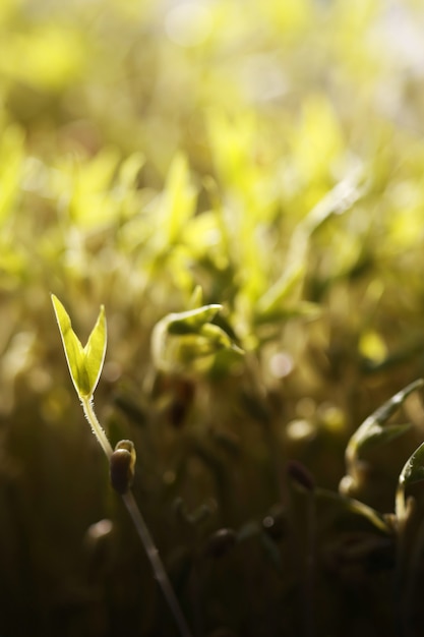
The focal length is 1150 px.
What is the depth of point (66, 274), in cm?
21.3
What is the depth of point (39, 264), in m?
0.214
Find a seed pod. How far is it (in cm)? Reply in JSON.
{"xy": [122, 466], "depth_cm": 15.3}
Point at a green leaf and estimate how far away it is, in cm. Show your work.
Location: (80, 354)
Edge pixels: (53, 294), (92, 395)
Span in the image = √((92 − 53)² + (395 − 294)²) = 108 px
Real span ≈ 1.4 cm
Depth = focal length × real span ÷ span in the image = 1150 × 1.4 ÷ 108 = 14.9 cm
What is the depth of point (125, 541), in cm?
19.9
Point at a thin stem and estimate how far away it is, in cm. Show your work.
Location: (156, 563)
Edge pixels: (126, 493), (187, 636)
Span in the image = √((187 − 126)² + (636 − 493)²) = 155 px
Real span ≈ 2.2 cm
Depth = focal length × real span ÷ span in the image = 1150 × 2.2 ÷ 155 = 16.3 cm
